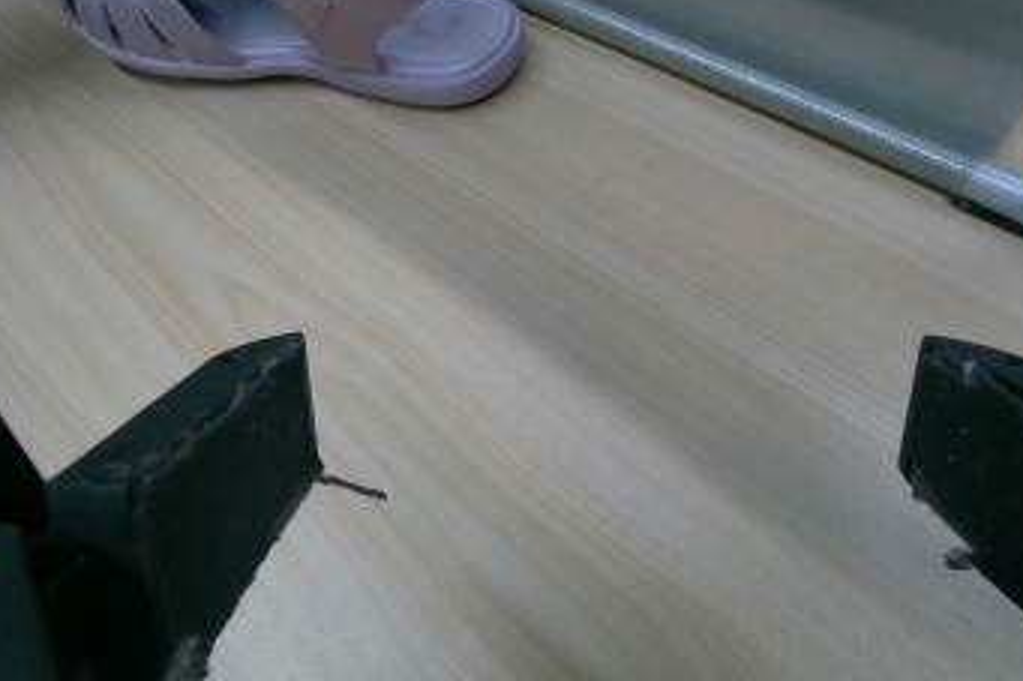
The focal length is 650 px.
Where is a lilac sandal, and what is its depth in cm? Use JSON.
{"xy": [367, 28], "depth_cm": 19.8}
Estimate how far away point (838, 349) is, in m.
0.16
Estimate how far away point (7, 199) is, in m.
0.22
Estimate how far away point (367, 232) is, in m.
0.20
